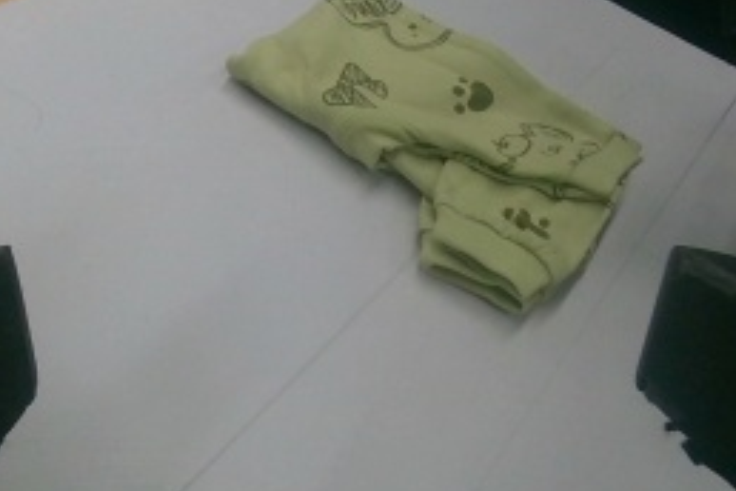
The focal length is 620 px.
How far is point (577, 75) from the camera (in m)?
0.45
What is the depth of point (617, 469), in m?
0.28
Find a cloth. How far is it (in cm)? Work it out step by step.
Pixel: (420, 101)
Edge pixels: (278, 34), (593, 247)
Span in pixels = √((593 − 278)² + (247 − 34)²) = 380 px
True span ≈ 21.7 cm
Depth = focal length × true span / span in pixels = 620 × 21.7 / 380 = 35.4 cm
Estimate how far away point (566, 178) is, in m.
0.32
